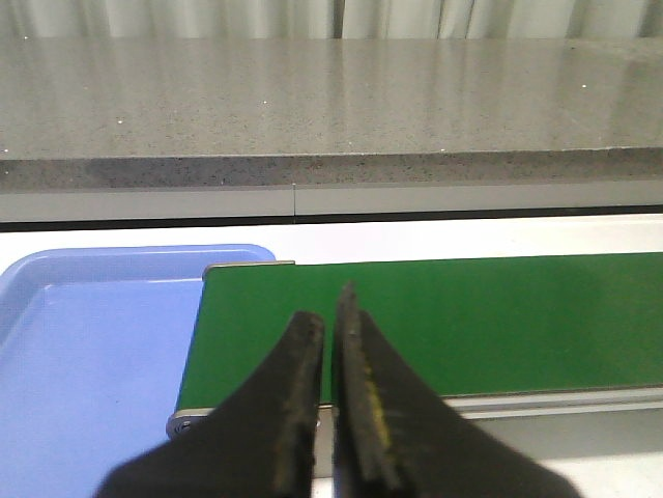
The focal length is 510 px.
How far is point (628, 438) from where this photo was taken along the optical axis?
1.242ft

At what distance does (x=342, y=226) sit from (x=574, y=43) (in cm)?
78.0

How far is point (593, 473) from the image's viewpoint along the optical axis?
1.171 ft

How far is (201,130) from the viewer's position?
25.62 inches

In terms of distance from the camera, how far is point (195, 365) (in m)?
0.345

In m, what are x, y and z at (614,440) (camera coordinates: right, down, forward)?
(0.208, 0.158, 0.378)

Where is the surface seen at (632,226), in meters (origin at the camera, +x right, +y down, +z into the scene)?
(0.366, 0.001, 0.625)

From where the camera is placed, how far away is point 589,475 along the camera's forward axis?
0.355 meters

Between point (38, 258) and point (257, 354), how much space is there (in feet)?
0.970

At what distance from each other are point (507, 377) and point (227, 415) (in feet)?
1.006

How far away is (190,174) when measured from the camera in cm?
59.2

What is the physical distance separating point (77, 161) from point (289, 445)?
590 mm

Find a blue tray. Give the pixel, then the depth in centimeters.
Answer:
(94, 343), 45.3 centimeters

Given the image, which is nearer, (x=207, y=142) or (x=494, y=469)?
(x=494, y=469)

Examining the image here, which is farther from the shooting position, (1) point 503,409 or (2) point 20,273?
(2) point 20,273

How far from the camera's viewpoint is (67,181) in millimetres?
587

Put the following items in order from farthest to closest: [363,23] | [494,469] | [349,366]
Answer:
[363,23]
[349,366]
[494,469]

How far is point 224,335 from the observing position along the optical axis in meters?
0.371
